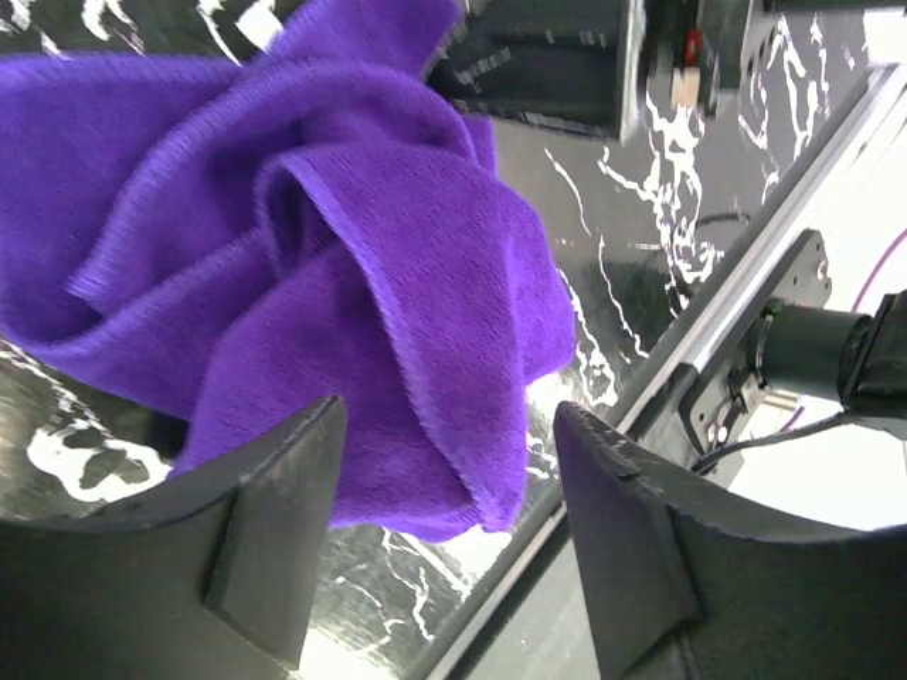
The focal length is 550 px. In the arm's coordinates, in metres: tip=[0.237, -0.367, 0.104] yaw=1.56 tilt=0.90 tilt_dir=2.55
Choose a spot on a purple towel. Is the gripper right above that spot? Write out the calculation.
Purple towel: at (237, 244)
Where the gripper would land: (448, 416)
Error right in the image ≈ -0.036 m
Error up in the image ≈ 0.046 m
Image right, in the arm's axes = (cos(yaw), sin(yaw)) = (cos(1.56), sin(1.56)) = (0.011, 1.000)
Image up, in the arm's axes = (-sin(yaw), cos(yaw)) = (-1.000, 0.011)
Move = error right × image right + error up × image up = -0.036 × (0.011, 1.000) + 0.046 × (-1.000, 0.011) = (-0.046, -0.035) m
Goal = tip + move = (0.237, -0.367) + (-0.046, -0.035) = (0.191, -0.402) m
Distance to move = √((-0.046)² + (-0.035)²) = 0.058 m
Lined up (within 0.02 m)? 0.058 ≥ 0.02, so no
